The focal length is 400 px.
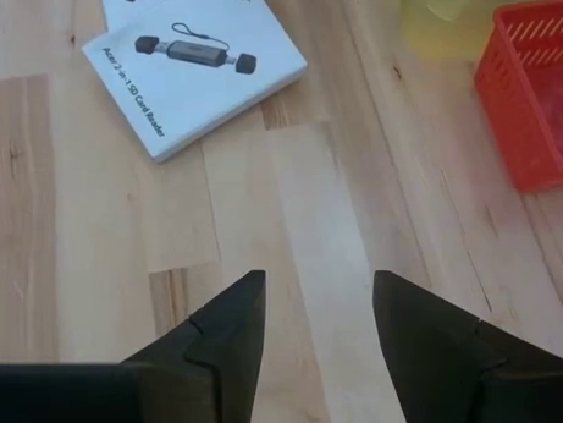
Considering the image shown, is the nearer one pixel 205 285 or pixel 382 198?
pixel 205 285

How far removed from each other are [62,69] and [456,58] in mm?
280

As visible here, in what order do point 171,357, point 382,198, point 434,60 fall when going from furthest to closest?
point 434,60
point 382,198
point 171,357

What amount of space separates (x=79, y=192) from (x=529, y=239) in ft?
0.944

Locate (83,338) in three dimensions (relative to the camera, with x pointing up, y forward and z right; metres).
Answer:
(-0.072, 0.224, -0.112)

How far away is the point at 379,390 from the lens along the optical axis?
22.2cm

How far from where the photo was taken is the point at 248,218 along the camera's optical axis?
0.249 m

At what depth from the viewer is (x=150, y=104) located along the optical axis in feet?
0.804

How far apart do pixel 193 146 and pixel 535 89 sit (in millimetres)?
245

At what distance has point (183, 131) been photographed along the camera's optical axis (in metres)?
0.245

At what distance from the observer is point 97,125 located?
263 mm

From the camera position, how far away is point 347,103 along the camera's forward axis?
277mm

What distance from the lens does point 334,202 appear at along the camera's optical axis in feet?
0.836

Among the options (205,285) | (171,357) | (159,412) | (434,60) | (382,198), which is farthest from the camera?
(434,60)

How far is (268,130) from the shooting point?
0.879ft

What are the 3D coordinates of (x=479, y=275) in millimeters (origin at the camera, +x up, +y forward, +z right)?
(-40, 245, 123)

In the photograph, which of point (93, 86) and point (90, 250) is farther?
point (93, 86)

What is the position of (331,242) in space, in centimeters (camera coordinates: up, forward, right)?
(-1.9, 24.7, 3.1)

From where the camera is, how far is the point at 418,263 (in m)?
0.245

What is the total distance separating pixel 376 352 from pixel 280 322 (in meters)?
0.059

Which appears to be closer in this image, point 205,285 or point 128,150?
point 205,285

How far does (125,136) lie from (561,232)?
0.292 metres

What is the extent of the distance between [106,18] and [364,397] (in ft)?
0.957
